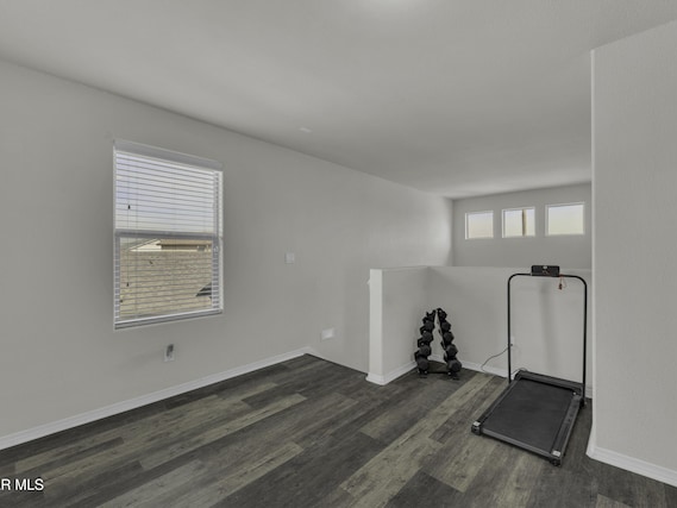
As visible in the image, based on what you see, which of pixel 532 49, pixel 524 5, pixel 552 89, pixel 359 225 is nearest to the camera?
pixel 524 5

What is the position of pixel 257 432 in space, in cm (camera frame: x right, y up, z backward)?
(-60, -133, -241)

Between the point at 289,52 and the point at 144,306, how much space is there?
242 cm

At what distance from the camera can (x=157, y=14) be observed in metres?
1.79

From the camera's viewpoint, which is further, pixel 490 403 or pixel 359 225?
pixel 359 225

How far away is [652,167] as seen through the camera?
6.13 ft

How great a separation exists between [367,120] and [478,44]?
135 centimetres

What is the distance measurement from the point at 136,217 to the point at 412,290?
283 centimetres

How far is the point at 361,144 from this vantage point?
12.9ft

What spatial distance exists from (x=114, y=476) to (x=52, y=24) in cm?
269

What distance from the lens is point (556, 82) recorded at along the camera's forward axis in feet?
8.21

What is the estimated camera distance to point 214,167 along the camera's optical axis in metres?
3.35

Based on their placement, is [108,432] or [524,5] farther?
[108,432]

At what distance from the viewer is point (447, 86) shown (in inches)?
101

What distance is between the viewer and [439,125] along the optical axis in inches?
133

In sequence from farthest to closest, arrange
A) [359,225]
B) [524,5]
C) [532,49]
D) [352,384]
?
[359,225] > [352,384] > [532,49] > [524,5]

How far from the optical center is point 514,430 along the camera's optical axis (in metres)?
2.31

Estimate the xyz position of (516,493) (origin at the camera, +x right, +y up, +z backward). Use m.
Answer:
(0.99, -1.33, -1.77)

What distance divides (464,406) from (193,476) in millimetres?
2120

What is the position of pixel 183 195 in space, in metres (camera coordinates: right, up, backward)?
(-1.51, 0.57, -3.16)

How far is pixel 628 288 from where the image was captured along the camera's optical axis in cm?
194

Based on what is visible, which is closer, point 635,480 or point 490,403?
point 635,480

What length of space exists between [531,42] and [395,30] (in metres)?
0.88
